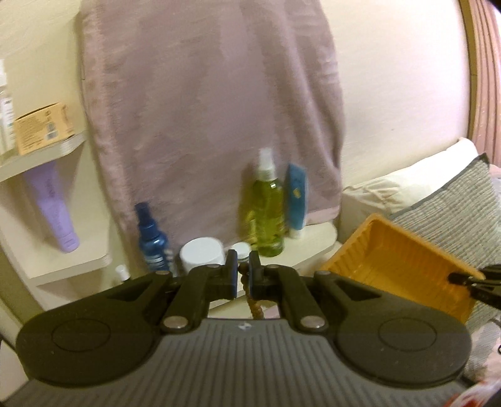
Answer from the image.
**Question:** How far do you reckon the white pillow at [399, 190] is from the green bottle at [266, 188]?
1) 36.4cm 2) 18.7cm
**Answer:** 1

**Question:** Any idea how wide the green bottle at [266, 188] is?
1) 2.2cm 2) 4.5cm 3) 3.2cm
**Answer:** 2

**Question:** Along the viewing direction, how far away is the blue bottle at [153, 243]?
1) 16.5cm 2) 27.6cm
**Answer:** 2

**Question:** Say which is nearer to the lens: the green bottle at [266, 188] or the white pillow at [399, 190].
1) the white pillow 2) the green bottle
**Answer:** 2

